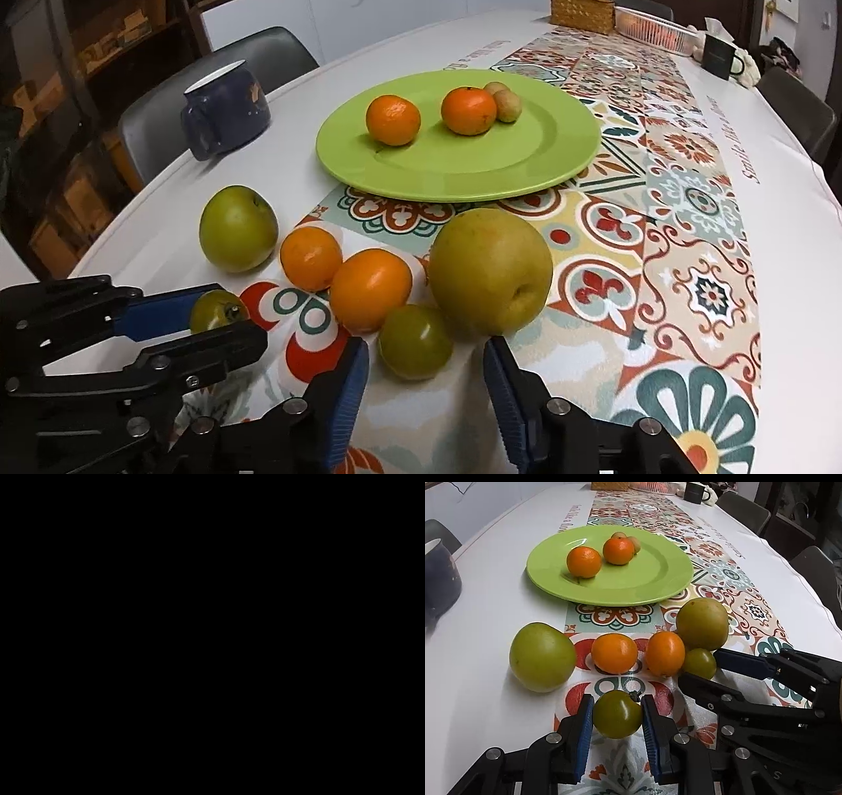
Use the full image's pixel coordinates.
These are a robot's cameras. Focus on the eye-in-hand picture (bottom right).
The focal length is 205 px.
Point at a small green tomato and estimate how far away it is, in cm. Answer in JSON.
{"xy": [617, 715], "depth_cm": 10.3}
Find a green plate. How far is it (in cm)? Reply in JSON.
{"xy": [652, 582], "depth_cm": 23.1}
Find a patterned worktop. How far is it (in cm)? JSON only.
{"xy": [625, 791], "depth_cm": 11.0}
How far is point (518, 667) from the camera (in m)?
0.120
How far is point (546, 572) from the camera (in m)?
0.218
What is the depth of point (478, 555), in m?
0.286
